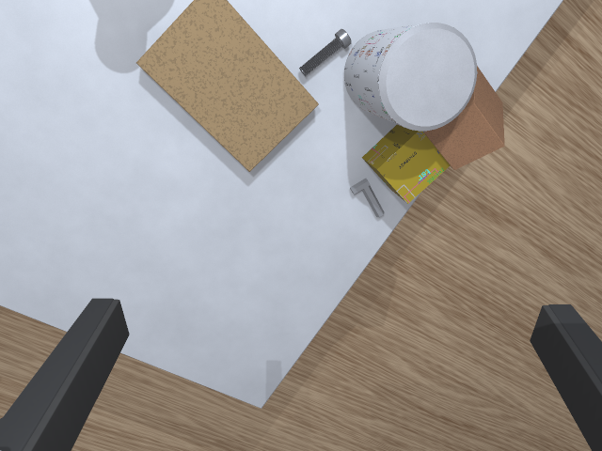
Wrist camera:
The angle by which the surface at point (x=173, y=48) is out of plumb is 90 degrees.
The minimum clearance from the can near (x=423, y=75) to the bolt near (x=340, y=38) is 0.4 centimeters.
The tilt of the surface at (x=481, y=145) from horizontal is 35 degrees.
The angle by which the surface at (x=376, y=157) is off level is 90 degrees.
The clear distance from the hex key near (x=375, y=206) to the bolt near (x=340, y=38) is 11.6 centimeters.
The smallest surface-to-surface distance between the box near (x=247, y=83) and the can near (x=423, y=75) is 3.1 centimeters.
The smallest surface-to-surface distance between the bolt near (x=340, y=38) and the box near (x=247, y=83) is 0.8 centimeters.
